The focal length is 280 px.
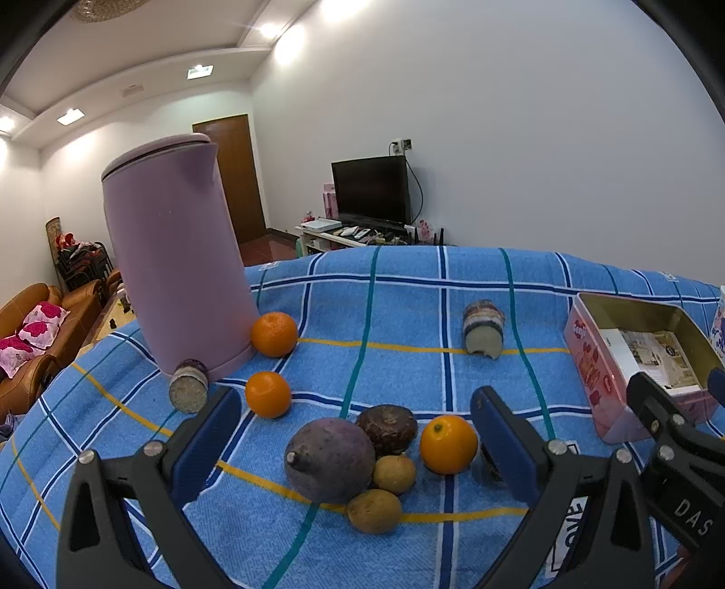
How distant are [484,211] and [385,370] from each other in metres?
1.40

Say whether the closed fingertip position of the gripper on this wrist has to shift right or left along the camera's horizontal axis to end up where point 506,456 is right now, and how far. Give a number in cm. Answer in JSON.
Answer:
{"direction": "right", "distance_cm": 5.0}

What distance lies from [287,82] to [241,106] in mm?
1504

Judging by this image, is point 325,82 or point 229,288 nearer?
point 229,288

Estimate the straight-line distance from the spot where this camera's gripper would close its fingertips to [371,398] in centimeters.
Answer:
8.4

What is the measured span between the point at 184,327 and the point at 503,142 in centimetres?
146.9

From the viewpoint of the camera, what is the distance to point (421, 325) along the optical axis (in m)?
0.27

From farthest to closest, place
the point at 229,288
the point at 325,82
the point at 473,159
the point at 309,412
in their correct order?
1. the point at 325,82
2. the point at 473,159
3. the point at 229,288
4. the point at 309,412

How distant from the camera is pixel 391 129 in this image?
157.3cm

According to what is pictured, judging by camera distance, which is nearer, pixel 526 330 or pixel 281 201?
pixel 526 330

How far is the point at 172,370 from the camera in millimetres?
232

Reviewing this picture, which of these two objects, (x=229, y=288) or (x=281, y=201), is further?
(x=281, y=201)

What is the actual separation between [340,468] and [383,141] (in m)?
2.02

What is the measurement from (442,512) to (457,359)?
5.68 inches

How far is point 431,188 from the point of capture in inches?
60.39

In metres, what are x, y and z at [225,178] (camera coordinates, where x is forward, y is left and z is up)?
(3.572, 1.962, 2.013)

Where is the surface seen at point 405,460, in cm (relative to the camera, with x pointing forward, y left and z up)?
(14.0, -3.0, -8.6)

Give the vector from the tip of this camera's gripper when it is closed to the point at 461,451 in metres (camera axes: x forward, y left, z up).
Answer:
(0.002, -0.061, -0.045)

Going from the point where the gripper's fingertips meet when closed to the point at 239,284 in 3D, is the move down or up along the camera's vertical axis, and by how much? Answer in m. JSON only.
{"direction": "up", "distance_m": 0.060}

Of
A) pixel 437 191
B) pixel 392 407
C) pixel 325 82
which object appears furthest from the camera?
pixel 325 82

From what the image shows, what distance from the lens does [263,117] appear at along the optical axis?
10.104ft

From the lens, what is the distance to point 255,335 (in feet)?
0.85

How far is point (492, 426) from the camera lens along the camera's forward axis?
0.277 ft

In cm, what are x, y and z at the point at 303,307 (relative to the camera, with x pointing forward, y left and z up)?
(31.8, 5.9, 0.3)

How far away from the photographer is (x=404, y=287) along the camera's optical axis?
29.5 cm

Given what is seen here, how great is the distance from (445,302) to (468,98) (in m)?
1.44

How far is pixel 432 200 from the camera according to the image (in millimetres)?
1564
